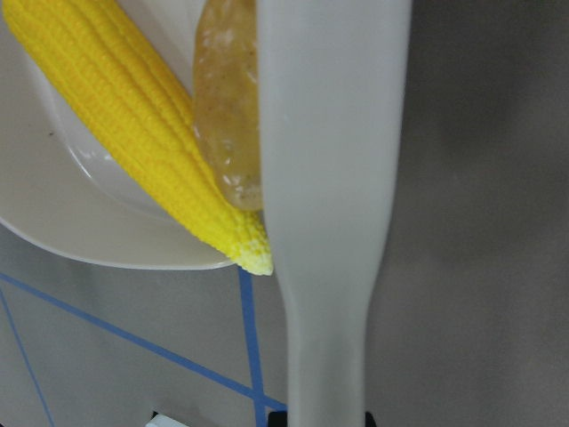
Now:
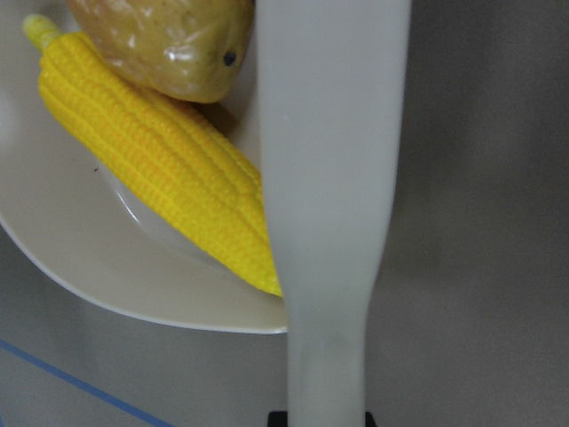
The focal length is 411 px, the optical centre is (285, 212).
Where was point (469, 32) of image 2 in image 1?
out of view
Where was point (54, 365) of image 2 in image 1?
[57, 297]
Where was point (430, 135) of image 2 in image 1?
hidden
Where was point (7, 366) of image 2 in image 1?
[23, 302]
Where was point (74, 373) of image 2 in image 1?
[73, 303]
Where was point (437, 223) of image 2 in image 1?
hidden
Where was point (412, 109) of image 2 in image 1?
hidden
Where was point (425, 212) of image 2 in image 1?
hidden
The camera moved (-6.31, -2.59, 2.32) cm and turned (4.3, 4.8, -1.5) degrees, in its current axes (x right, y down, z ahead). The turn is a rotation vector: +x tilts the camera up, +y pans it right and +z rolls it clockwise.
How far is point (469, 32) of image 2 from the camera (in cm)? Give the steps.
In image 1: out of view, so can't triangulate
Depth ≈ 14.9 cm
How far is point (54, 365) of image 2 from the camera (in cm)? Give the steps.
In image 1: (57, 297)
Lens distortion: small
Corrected for the turn = (57, 297) rotated by (-4.3, -4.8, 1.5) degrees = (2, 328)
Shift in x = 2 - 54 = -52 px
Pixels from centre = 2 - 285 = -283 px
Depth = (focal length * move right - pixels from centre * move ahead) / shift = (411 * (-6.31) - (-283) * 2.32) / (-52) = (-2593.41 - (-656.56)) / (-52) = -1936.85 / (-52) = 37.2 cm
